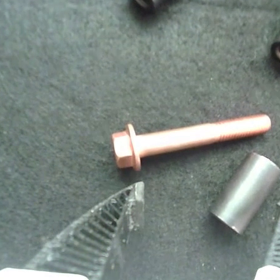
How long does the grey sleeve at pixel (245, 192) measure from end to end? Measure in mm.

About 39 mm.

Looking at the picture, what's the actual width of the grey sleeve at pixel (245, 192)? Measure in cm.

About 1.9 cm.

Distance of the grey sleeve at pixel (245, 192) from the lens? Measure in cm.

About 13.7 cm.

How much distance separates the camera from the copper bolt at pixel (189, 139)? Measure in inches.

About 5.8 in.

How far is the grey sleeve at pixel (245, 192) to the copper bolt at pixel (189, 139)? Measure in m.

About 0.039 m.

